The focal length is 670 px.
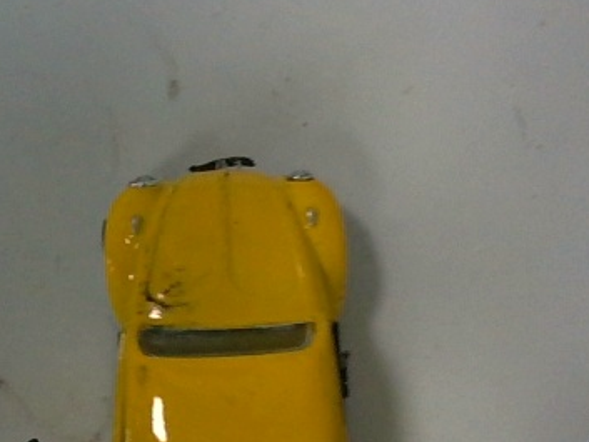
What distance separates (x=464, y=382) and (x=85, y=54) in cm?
12.2

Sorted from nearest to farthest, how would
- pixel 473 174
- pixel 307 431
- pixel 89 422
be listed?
pixel 307 431 < pixel 89 422 < pixel 473 174

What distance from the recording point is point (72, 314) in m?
0.148

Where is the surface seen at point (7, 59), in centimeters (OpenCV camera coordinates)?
(-7.1, -4.0, 16.3)

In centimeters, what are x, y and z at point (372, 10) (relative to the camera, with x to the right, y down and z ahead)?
(2.0, -5.4, 18.0)

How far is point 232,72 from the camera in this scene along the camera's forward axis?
170 mm

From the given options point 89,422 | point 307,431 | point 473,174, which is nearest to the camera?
point 307,431

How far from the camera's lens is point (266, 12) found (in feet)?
0.578

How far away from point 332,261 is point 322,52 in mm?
70

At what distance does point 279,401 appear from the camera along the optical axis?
111 millimetres

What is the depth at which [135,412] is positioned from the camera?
10.9 cm

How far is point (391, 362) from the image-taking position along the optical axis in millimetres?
157

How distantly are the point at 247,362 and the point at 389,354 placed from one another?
55 mm

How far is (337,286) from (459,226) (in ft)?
0.171

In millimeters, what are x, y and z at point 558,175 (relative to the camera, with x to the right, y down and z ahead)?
(66, -11, 174)

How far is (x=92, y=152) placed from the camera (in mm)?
159

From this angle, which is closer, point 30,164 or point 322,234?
point 322,234

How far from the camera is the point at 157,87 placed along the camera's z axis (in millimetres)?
166

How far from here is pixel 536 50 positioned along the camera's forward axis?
0.183m

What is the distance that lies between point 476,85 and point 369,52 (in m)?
0.029

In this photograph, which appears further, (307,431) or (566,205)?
(566,205)

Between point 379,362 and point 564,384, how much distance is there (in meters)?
0.045
